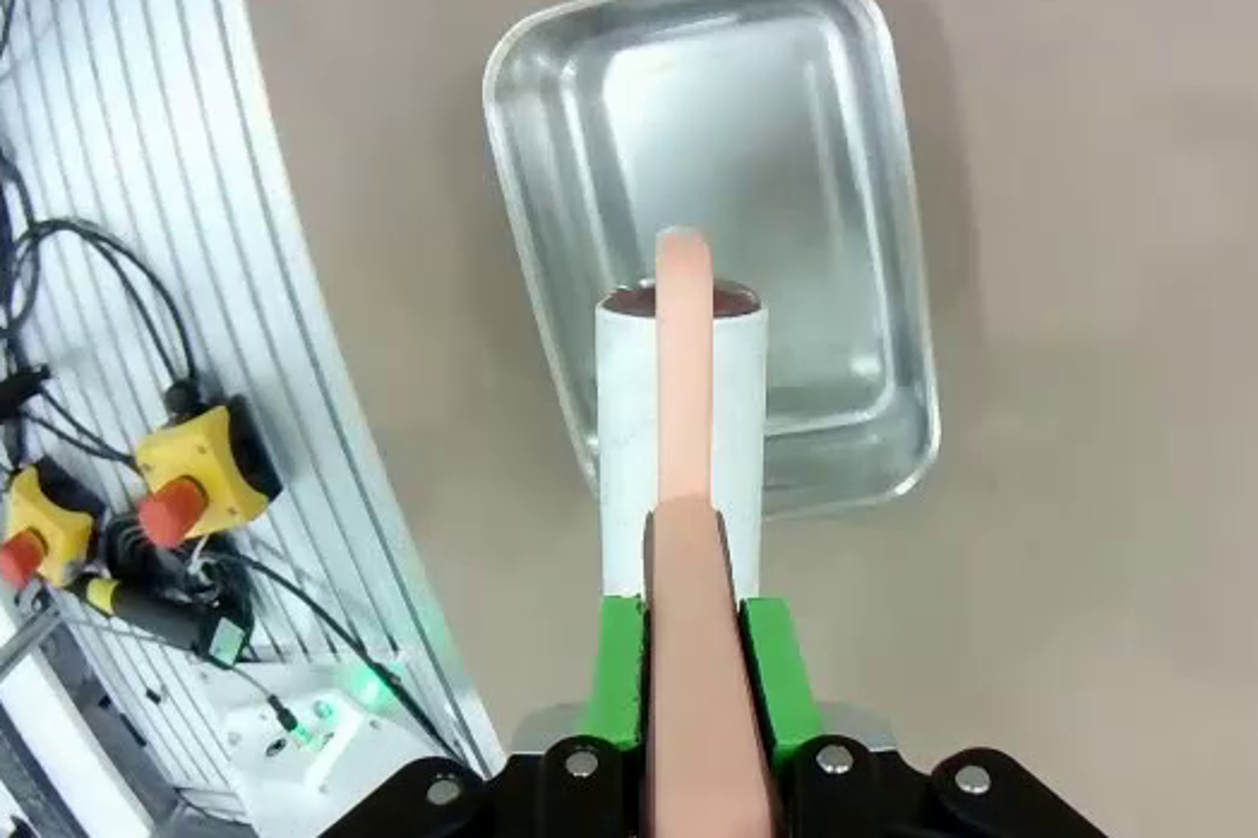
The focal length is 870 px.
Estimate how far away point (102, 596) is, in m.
0.59
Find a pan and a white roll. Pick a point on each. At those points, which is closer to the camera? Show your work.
Pan: at (822, 90), depth: about 29.7 cm
White roll: at (632, 438), depth: about 19.4 cm
Depths: 19.4 < 29.7
Answer: white roll
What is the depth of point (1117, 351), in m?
0.33
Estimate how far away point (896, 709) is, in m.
0.41
